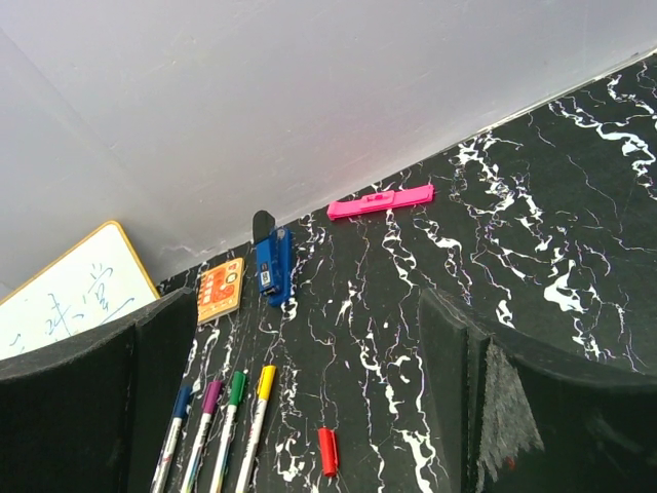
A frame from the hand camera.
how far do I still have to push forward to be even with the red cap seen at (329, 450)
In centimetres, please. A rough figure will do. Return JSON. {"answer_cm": 1}
